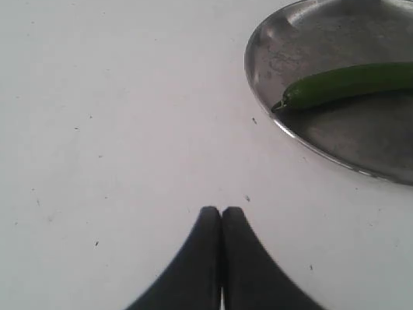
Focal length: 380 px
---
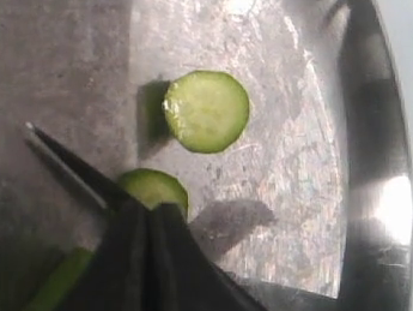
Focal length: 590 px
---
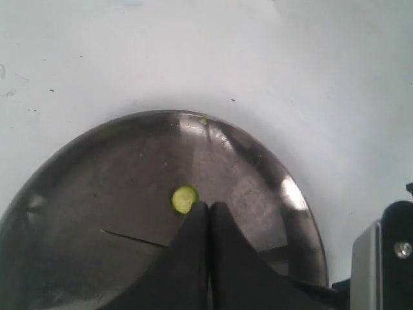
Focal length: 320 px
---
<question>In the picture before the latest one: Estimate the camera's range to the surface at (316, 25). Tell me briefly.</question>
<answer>218 millimetres, roughly.</answer>
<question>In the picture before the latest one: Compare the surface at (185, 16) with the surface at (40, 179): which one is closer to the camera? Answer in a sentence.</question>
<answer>The surface at (40, 179) is closest.</answer>
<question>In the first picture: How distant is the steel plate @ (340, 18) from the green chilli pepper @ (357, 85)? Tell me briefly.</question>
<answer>approx 123 millimetres</answer>
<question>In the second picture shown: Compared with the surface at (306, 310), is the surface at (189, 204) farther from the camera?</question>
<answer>no</answer>
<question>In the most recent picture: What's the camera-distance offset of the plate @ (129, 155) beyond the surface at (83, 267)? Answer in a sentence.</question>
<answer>The plate @ (129, 155) is farther by 40 millimetres.</answer>
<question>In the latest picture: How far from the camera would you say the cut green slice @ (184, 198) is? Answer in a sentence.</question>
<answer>Its depth is about 260 millimetres.</answer>
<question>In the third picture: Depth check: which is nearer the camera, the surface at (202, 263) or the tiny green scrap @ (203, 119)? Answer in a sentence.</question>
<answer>The surface at (202, 263) is closest.</answer>
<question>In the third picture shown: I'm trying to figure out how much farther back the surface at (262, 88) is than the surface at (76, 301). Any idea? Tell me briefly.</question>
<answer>Around 143 millimetres deeper.</answer>
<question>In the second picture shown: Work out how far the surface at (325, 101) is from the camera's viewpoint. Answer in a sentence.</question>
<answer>I'd estimate 228 millimetres.</answer>
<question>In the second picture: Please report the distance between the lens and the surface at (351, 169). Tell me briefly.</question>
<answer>Approximately 238 millimetres.</answer>
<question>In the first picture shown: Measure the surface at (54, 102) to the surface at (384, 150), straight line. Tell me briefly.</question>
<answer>Best guess: 228 millimetres.</answer>
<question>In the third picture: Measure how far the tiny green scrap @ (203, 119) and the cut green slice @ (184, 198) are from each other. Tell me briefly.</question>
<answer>roughly 77 millimetres</answer>
